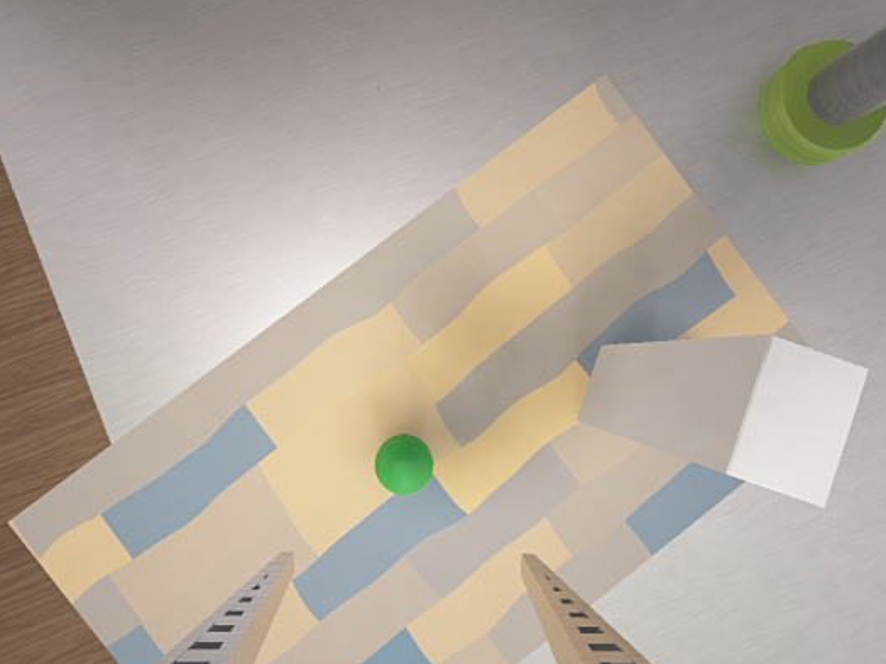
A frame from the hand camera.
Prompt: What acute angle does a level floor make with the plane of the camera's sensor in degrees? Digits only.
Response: 6

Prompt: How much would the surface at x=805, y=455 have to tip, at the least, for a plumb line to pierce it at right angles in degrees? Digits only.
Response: 0

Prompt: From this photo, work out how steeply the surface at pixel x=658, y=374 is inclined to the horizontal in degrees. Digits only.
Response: 90

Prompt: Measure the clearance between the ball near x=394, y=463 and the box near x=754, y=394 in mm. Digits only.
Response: 116

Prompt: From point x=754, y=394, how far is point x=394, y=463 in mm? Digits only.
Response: 201

